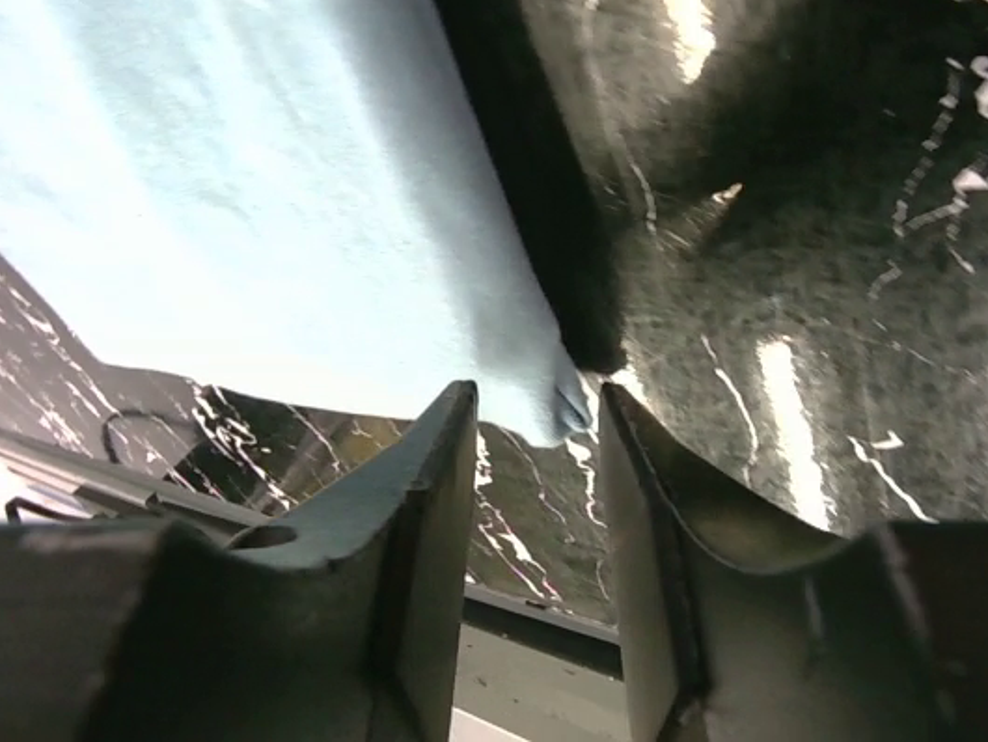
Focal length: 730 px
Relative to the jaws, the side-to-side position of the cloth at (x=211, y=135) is 7.3 centimetres to the left.
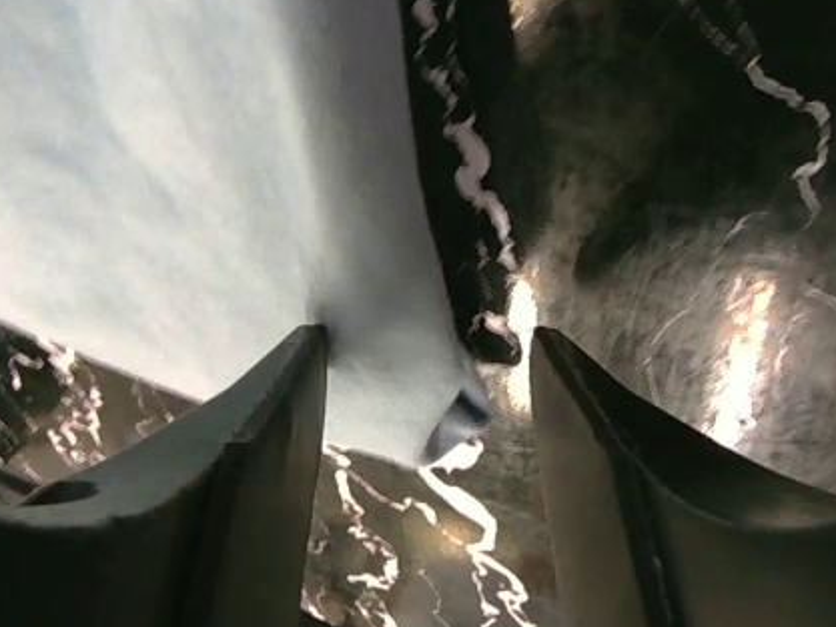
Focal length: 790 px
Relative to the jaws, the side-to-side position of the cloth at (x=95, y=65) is 5.8 centimetres to the left.
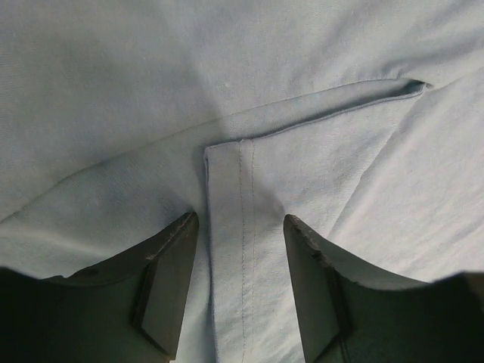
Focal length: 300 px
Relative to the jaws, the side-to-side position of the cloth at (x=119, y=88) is 4.9 centimetres to the left.
